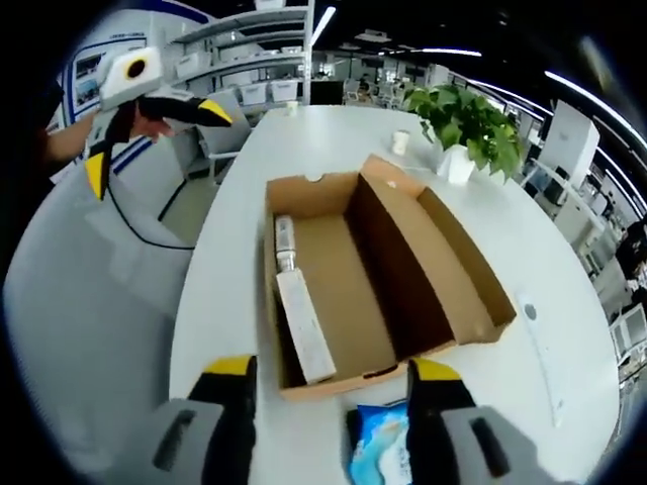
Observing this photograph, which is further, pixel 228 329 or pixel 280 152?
pixel 280 152

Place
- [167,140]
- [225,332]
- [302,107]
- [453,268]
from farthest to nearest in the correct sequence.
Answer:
[167,140]
[302,107]
[453,268]
[225,332]

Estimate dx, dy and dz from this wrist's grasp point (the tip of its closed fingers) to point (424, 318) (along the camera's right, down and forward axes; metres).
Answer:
(0.084, 0.006, 0.074)

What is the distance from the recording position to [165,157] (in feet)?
4.732

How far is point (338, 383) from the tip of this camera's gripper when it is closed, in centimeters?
3.5

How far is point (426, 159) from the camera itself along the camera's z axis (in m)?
0.635

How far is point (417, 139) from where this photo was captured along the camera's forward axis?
79.1 cm

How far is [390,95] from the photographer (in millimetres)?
4261

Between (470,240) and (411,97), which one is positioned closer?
(470,240)

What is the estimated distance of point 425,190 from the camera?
0.384 meters

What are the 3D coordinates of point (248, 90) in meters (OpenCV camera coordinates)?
(-0.840, -1.695, 1.491)

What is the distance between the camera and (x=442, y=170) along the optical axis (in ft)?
1.745

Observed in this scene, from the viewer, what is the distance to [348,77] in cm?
427.5

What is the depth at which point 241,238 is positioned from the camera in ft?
1.119

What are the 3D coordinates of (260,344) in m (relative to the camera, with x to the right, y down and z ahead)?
(-0.086, 0.101, 0.231)

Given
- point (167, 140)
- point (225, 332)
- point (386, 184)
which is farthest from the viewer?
point (167, 140)

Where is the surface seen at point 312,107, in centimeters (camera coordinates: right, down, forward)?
(-13.3, -103.9, 117.1)

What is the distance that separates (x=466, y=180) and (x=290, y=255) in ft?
1.953

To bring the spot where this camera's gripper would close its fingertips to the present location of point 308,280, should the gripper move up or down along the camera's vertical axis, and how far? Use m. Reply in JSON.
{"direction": "up", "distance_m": 0.028}

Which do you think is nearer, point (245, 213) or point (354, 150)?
point (245, 213)

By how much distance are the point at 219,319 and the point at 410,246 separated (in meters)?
0.255

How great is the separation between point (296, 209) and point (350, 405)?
303 millimetres

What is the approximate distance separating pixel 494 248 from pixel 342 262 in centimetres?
34.6

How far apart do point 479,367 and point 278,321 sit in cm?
27.0

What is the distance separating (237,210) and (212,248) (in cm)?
10.5

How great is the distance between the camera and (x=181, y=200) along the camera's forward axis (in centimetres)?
172.3

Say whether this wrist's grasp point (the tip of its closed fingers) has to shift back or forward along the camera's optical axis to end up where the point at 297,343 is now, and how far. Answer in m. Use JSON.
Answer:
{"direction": "forward", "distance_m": 0.047}
